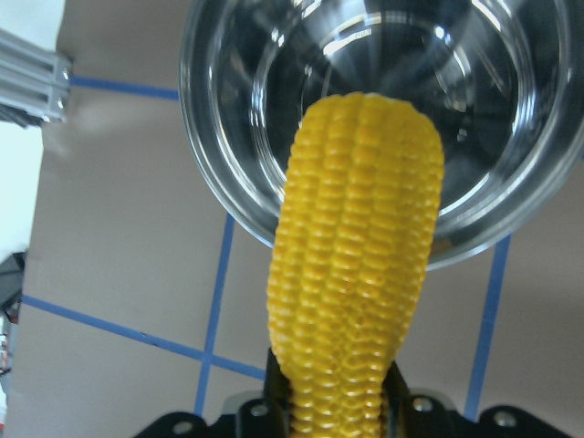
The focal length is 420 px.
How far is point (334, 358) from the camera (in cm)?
11.9
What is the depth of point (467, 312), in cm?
34.5
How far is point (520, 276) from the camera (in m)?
0.335
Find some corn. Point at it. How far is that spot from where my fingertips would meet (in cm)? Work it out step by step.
Where the fingertips would meet: pixel (327, 372), depth ≈ 16.0 cm
Corn: pixel (356, 230), depth ≈ 11.9 cm
Ahead = object depth - fingertip depth = 11.9 - 16.0 = -4.1 cm
Right of the fingertips ≈ 0.5 cm
Down from the fingertips ≈ -5.5 cm
Straight-line distance = √(ahead² + right² + down²) = √((-4.1)² + 0.5² + (-5.5)²) = 6.9 cm
